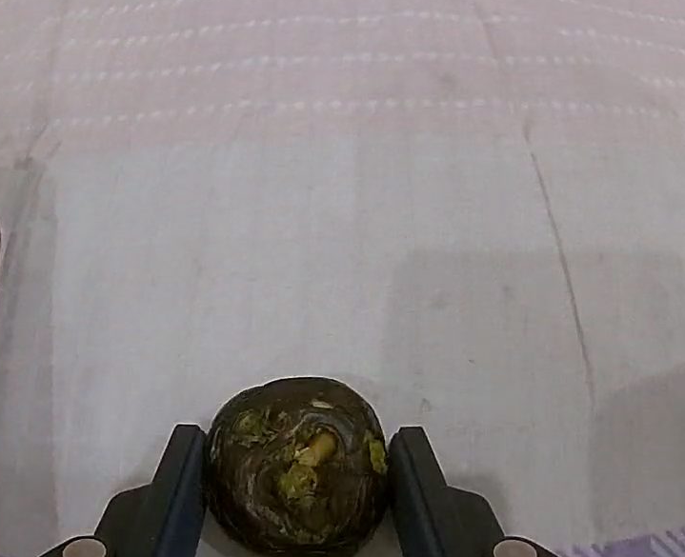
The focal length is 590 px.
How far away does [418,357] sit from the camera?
0.448 feet

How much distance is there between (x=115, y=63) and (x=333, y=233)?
0.099 meters

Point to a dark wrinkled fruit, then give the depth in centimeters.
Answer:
(295, 470), 9.9 centimeters

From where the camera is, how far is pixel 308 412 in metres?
0.107

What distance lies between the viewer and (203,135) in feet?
0.536

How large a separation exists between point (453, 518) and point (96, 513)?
81mm

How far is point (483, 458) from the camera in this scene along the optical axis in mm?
127

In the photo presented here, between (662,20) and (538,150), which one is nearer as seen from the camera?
(538,150)

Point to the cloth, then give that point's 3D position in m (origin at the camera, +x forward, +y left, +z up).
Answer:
(389, 101), at (0.171, -0.015, 0.053)

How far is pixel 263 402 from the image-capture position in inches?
4.31

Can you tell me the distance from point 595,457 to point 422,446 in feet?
0.169

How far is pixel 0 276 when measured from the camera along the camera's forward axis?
0.468 ft

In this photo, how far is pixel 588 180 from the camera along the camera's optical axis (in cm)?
16.1

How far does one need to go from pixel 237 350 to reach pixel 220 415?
2.6 cm

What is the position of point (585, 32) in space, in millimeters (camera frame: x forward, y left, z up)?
(190, -91, 90)

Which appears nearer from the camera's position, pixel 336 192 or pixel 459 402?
pixel 459 402

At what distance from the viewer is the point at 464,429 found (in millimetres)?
129

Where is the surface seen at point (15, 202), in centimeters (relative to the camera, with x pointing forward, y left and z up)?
(15.2, 9.6, 2.3)
